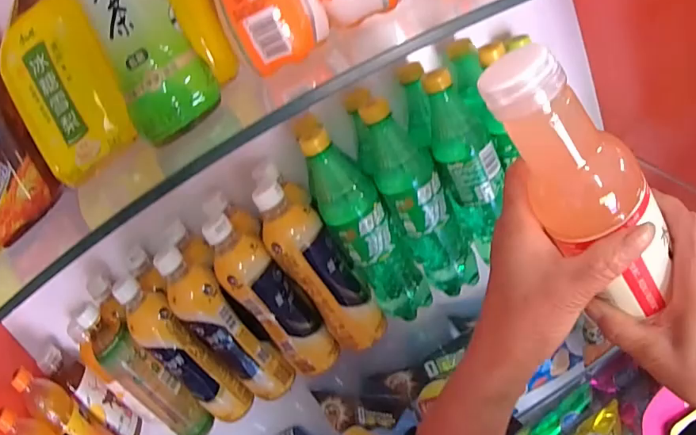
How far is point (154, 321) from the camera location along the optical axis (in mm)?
494

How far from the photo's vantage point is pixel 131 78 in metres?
0.278

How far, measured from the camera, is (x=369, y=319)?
0.532 meters

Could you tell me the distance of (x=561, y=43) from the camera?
542 mm

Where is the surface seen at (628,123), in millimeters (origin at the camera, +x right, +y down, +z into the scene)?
(399, -138, 610)

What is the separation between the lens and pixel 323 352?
55.1 cm

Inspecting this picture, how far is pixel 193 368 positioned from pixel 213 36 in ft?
1.166

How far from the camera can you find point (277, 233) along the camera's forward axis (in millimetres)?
479

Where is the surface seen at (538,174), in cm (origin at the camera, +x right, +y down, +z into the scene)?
(9.6, -2.2, 23.2)

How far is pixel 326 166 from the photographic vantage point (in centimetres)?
47.0

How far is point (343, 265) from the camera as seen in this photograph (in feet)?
1.716

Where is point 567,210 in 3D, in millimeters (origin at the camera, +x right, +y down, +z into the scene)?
(113, -3, 234)

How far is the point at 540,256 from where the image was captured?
0.781 ft
